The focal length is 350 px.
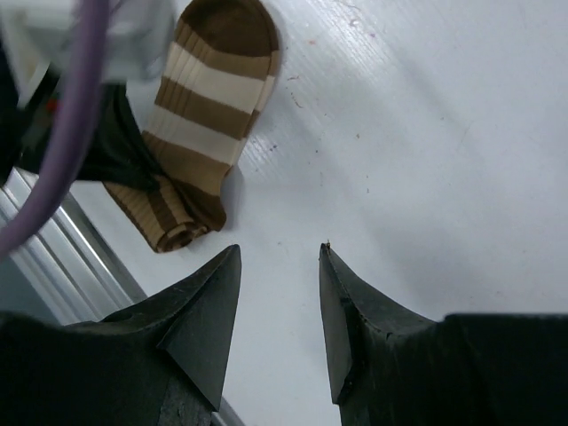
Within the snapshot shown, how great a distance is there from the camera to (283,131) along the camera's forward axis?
0.262 m

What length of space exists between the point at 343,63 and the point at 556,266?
200mm

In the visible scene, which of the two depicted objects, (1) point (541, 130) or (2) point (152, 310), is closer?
(2) point (152, 310)

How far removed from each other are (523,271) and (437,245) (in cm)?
5.9

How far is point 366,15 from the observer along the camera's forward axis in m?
0.233

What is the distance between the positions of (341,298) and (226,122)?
0.212m

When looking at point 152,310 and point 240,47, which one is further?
point 240,47

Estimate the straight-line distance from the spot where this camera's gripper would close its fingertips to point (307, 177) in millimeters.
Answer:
124

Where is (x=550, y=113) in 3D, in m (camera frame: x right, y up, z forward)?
(0.164, 0.062, 0.218)

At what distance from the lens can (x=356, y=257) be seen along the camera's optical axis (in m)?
0.266

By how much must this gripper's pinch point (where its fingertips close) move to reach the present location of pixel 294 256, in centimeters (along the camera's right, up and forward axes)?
(0.8, -1.7, 12.9)

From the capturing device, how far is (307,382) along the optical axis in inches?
11.68

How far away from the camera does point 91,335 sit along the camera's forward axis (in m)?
0.042

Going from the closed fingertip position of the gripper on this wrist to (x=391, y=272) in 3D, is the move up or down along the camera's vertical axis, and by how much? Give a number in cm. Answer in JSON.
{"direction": "down", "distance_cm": 2.7}

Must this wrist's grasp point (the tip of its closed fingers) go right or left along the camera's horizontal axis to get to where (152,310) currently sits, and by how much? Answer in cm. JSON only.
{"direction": "left", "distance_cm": 2.7}

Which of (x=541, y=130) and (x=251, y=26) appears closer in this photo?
(x=541, y=130)

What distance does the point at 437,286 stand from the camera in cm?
25.5

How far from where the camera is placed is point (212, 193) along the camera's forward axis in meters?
0.273

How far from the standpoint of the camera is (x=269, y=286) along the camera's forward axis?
288mm

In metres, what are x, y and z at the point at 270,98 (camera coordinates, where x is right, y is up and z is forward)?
(-0.016, 0.084, 0.259)

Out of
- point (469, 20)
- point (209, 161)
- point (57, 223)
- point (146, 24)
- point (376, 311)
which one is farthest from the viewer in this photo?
point (57, 223)

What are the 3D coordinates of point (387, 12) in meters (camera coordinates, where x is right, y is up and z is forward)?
(0.064, 0.132, 0.230)

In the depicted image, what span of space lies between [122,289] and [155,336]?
30.1 centimetres

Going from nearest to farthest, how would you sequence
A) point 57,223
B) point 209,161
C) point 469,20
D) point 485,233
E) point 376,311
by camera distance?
point 376,311
point 469,20
point 485,233
point 209,161
point 57,223

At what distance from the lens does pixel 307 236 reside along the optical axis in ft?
0.893

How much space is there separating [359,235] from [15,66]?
0.718 ft

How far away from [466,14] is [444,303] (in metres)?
0.197
